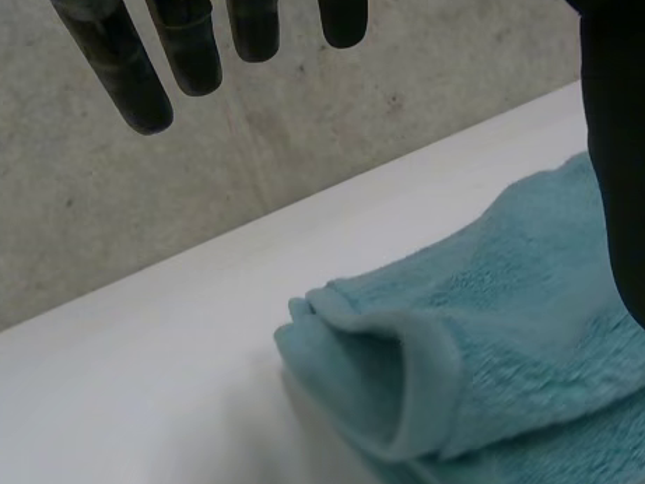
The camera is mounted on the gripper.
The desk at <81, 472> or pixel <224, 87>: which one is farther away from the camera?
Pixel <224, 87>.

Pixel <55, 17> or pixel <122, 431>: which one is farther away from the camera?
Pixel <55, 17>.

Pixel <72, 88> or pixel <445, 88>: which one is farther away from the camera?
Pixel <445, 88>.

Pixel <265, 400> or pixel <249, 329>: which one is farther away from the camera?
Pixel <249, 329>.

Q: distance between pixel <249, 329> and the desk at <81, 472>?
5.7 inches.

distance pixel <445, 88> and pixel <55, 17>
19.3 inches.

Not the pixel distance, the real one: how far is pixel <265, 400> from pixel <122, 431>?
3.8 inches.

